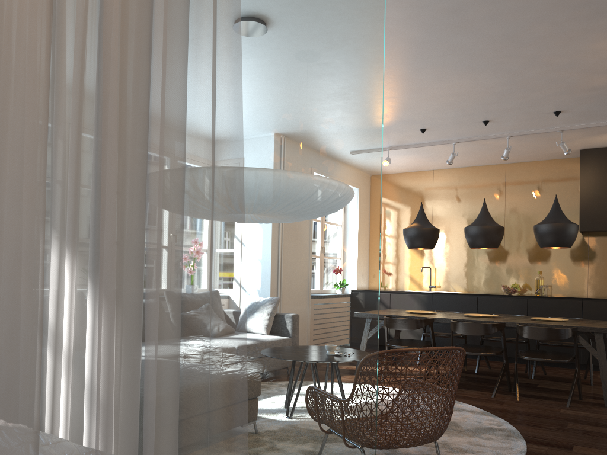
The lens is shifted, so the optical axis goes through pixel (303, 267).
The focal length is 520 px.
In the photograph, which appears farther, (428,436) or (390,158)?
(390,158)

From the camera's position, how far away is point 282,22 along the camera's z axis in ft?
6.81

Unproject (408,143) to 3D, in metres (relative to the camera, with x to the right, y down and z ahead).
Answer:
(1.33, -1.57, 6.63)

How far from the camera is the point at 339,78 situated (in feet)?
6.35

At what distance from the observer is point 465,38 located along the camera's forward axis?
3.75 meters

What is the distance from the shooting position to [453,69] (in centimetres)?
430

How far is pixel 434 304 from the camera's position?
7.41 meters

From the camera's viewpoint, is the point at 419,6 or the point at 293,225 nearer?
the point at 293,225

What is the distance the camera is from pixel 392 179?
8550 millimetres

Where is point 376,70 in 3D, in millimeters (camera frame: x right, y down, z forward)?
(260, -696, 1859)

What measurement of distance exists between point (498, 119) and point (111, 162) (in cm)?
550

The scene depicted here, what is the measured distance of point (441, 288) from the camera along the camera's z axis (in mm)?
8076

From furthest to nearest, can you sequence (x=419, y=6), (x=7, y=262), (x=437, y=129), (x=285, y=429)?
(x=437, y=129), (x=419, y=6), (x=285, y=429), (x=7, y=262)

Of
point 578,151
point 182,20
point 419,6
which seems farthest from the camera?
point 578,151

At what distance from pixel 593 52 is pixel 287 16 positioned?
2979 mm

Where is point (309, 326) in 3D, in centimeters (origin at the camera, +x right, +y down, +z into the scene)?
(2, 22, 197)

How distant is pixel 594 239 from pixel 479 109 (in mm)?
3005

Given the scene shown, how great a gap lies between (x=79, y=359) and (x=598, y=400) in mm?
5058

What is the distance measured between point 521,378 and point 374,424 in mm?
4522

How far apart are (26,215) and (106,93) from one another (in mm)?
254

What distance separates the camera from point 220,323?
114 centimetres

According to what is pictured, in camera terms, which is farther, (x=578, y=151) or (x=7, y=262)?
(x=578, y=151)

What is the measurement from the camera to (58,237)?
82cm
